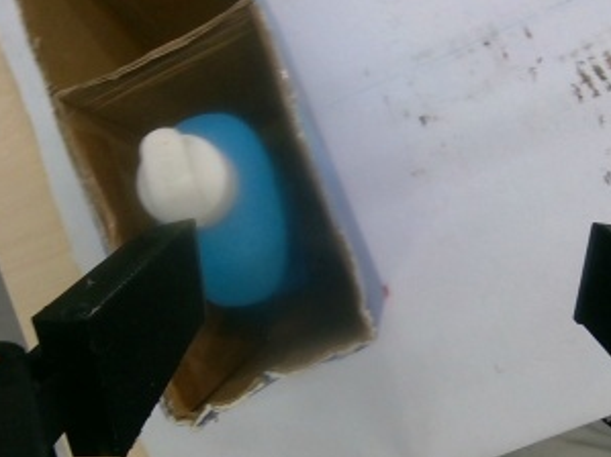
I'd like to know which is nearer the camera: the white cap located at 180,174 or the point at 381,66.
The white cap located at 180,174, it seems.
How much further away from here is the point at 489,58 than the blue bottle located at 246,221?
The point at 489,58 is farther by 15.1 centimetres.
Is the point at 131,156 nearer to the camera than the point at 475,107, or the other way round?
Pretty sure it's the point at 131,156.
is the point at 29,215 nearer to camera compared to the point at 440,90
No
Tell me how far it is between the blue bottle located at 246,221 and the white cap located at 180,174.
Straight line: 3.2 centimetres.
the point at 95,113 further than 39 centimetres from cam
No
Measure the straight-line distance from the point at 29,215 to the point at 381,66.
roughly 32.4 centimetres
